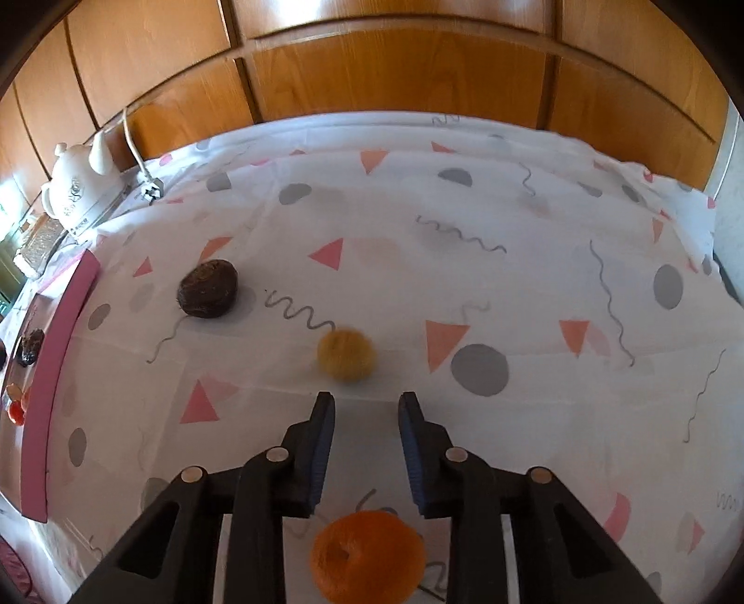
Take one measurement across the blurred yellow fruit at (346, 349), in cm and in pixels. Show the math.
Actual size ≈ 2.6 cm
Opposite edges: (345, 382), (348, 328)
Size in pixels = √((348 − 345)² + (382 − 328)²) = 54 px
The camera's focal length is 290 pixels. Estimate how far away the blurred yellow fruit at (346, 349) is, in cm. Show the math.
Distance = focal length × actual size ÷ size in pixels = 290 × 2.6 ÷ 54 = 14.0 cm
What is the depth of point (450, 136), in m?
0.259
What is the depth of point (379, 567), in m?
0.064
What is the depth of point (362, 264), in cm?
17.9
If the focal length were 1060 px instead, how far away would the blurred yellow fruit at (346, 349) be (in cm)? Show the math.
Distance = focal length × actual size ÷ size in pixels = 1060 × 2.6 ÷ 54 = 51.0 cm
